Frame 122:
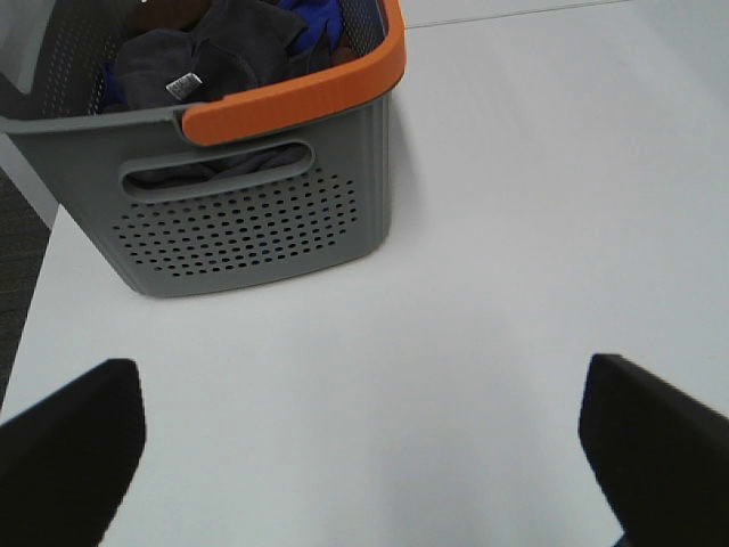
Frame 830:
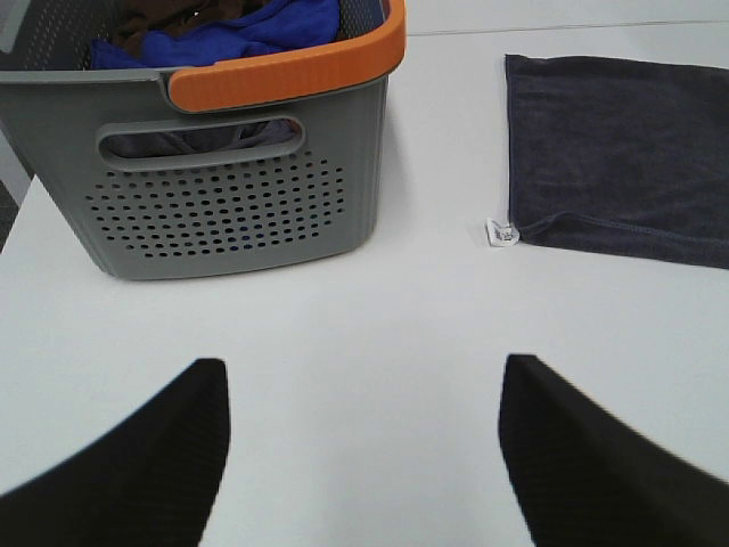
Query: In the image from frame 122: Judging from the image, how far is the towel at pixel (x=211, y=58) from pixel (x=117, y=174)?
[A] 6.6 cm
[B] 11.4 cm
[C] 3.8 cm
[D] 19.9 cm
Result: D
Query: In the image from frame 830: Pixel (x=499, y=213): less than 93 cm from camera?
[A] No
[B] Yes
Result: B
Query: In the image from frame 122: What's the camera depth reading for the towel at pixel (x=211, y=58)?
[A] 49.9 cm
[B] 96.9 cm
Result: A
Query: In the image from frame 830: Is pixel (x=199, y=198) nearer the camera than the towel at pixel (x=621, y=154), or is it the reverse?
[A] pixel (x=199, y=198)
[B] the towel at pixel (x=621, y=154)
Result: A
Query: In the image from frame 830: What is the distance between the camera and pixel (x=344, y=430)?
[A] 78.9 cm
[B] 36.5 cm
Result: B
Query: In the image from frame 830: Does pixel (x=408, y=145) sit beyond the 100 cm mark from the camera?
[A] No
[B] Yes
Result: A
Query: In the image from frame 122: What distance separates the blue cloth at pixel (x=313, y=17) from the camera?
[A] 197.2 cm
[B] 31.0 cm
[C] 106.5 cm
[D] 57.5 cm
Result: D
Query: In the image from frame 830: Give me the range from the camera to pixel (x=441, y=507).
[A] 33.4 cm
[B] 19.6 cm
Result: A
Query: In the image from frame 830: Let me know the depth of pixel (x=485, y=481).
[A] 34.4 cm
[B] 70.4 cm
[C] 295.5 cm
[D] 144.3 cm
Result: A
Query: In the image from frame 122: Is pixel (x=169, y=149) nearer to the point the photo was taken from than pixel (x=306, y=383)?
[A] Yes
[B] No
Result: A
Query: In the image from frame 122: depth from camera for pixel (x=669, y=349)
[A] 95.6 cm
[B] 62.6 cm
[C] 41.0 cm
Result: C
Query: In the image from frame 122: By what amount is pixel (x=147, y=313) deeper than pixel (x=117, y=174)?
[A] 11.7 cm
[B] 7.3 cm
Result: A
